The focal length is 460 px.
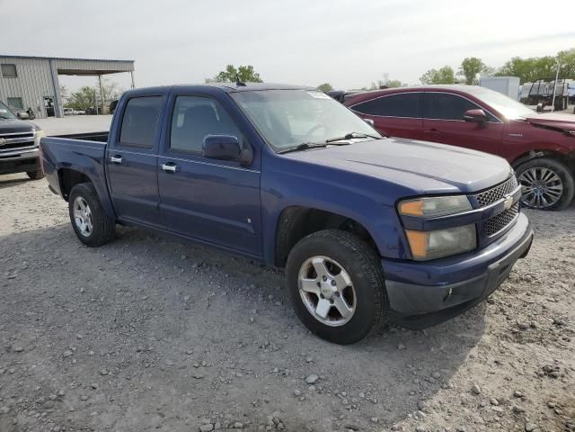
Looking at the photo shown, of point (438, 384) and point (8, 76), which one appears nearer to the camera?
point (438, 384)

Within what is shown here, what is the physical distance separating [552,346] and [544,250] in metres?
2.01

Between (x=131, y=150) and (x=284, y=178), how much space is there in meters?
2.01

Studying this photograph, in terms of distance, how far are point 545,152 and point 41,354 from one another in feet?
21.0

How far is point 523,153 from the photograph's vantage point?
6438 mm

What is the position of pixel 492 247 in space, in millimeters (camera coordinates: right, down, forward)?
(1327, 206, 2988)

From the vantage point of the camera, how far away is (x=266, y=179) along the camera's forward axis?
3.40 m

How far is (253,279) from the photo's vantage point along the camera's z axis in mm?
4363

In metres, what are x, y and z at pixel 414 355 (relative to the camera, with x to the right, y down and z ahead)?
(0.85, 0.93, 3.10)

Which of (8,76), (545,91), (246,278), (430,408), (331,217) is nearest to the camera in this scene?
(430,408)

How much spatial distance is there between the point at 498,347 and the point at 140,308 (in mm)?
2770

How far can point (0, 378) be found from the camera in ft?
9.80

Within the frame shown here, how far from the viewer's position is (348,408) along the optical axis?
8.59ft

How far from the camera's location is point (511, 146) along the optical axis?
21.1ft

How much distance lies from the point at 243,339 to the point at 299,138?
163 centimetres

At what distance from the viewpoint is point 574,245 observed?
4957mm

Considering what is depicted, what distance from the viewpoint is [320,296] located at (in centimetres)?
322

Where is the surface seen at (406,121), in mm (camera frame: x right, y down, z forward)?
(1880, -1497, 7297)

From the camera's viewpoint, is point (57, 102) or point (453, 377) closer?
point (453, 377)

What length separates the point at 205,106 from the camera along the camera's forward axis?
396cm

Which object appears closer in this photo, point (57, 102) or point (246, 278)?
point (246, 278)

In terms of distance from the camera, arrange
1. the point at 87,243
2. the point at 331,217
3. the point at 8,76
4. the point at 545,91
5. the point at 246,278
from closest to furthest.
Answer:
the point at 331,217 < the point at 246,278 < the point at 87,243 < the point at 545,91 < the point at 8,76

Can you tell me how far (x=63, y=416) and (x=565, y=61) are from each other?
77.0 meters
